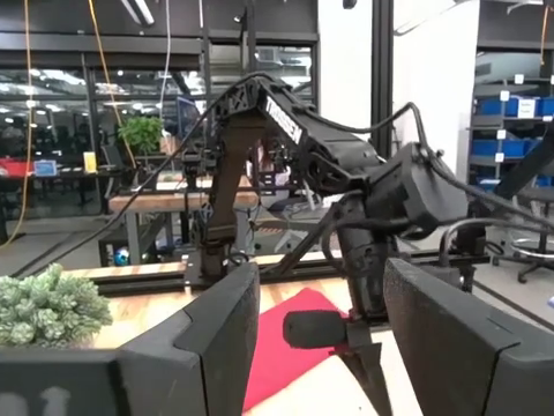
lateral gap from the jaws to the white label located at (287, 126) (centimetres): 0.8 left
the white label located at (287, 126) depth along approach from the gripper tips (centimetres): 38.2
